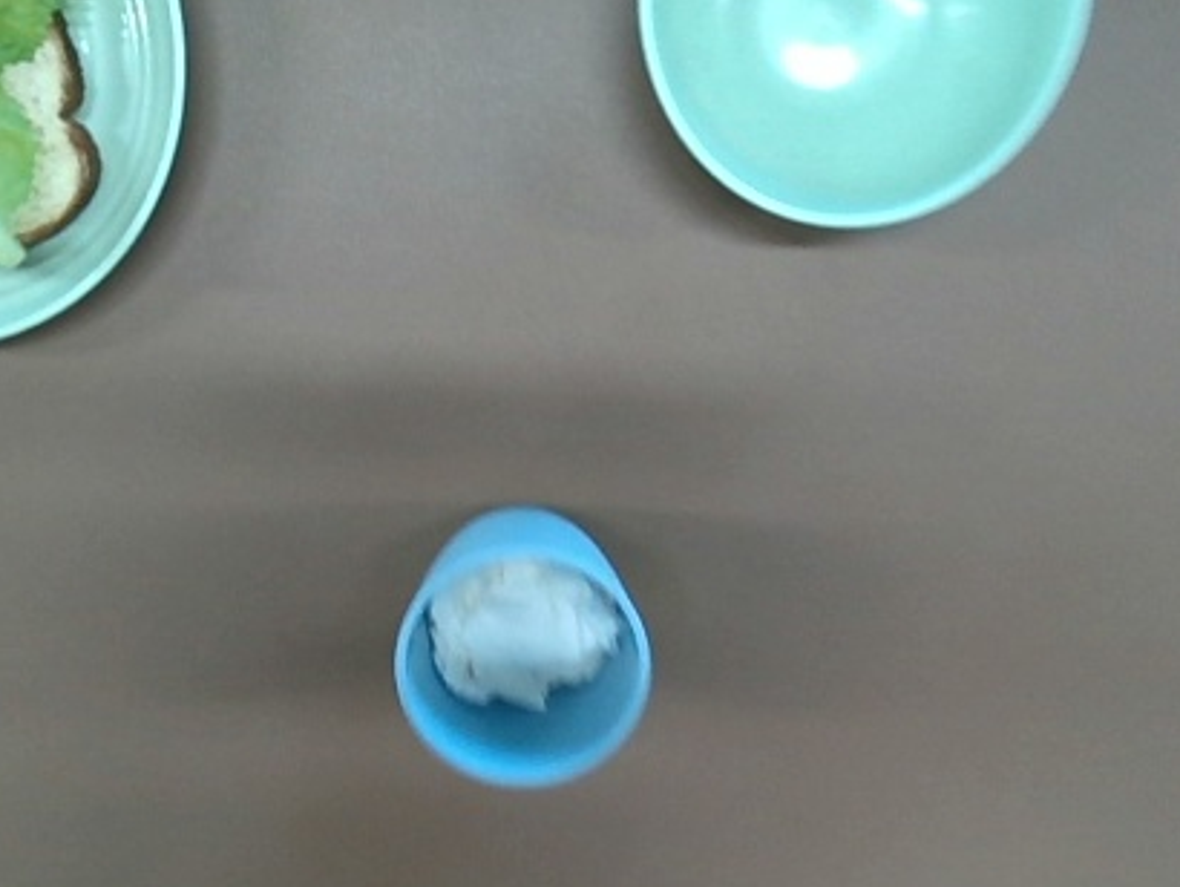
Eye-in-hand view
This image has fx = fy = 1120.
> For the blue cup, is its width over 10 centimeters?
no
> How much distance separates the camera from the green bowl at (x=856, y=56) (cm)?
37.6 centimeters
